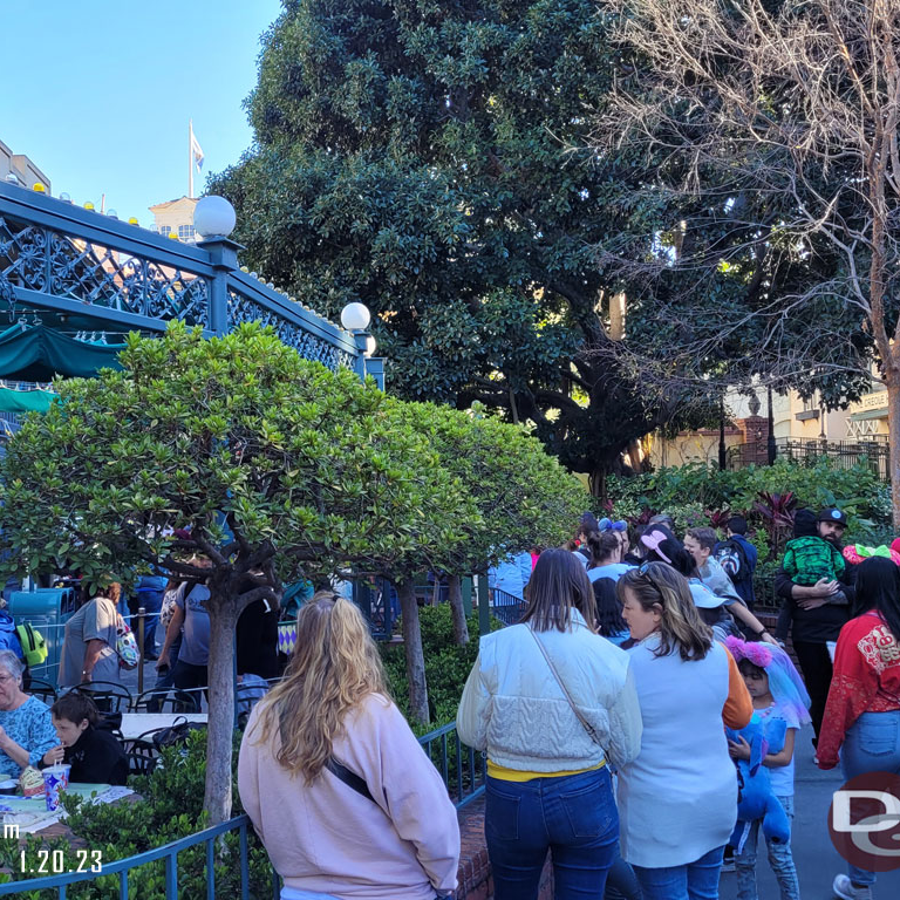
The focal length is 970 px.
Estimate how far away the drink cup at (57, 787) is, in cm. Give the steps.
Edges: (52, 765), (58, 809)
Real size ≈ 22.8 cm
Apparent size = sqrt((58 - 52)^2 + (809 - 765)^2) = 44 px
Depth = focal length * real size / apparent size = 970 * 22.8 / 44 = 502.6 cm
